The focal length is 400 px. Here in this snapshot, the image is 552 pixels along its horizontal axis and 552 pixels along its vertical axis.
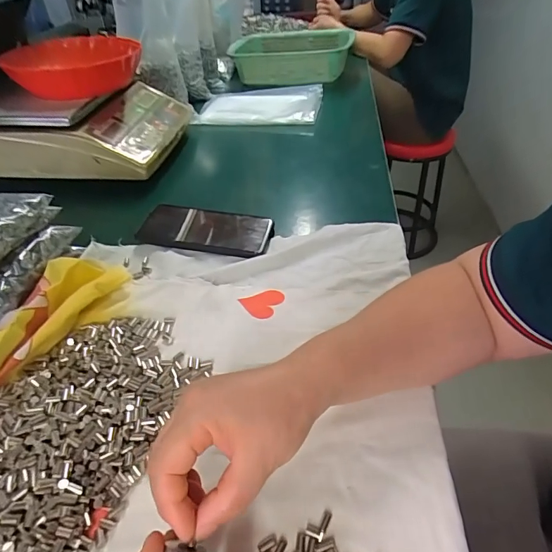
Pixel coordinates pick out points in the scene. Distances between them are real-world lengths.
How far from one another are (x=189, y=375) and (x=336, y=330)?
0.465 feet

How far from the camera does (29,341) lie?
35.6 cm

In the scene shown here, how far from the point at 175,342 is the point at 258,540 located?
0.191m

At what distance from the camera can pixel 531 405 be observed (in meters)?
0.503

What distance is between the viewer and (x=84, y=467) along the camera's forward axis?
0.285 metres

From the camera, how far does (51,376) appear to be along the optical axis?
0.344 meters

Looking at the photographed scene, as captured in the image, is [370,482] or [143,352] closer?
[370,482]

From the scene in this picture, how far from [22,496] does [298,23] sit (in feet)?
5.063

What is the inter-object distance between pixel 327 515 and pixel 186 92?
86.0cm

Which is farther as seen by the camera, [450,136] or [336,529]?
[450,136]

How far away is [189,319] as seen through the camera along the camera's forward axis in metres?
0.405

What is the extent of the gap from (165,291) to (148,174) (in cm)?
26.3

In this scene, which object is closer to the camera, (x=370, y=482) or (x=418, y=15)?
(x=370, y=482)

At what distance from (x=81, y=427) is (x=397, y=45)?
1126 mm

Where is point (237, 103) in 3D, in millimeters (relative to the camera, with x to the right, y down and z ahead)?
(-80, -361, 859)

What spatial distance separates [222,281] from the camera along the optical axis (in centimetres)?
44.6

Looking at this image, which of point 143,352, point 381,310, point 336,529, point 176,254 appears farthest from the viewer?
point 176,254

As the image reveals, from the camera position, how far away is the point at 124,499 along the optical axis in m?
0.279

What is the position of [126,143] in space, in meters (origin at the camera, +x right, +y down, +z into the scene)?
(-0.230, -0.202, 0.628)

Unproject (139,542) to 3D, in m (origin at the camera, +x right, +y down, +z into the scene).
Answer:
(-0.088, 0.172, 0.256)

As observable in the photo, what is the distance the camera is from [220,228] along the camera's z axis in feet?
1.669

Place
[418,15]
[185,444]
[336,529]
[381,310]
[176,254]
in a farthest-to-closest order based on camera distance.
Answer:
[418,15] > [176,254] > [381,310] > [336,529] > [185,444]

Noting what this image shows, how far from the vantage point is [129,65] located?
0.637m
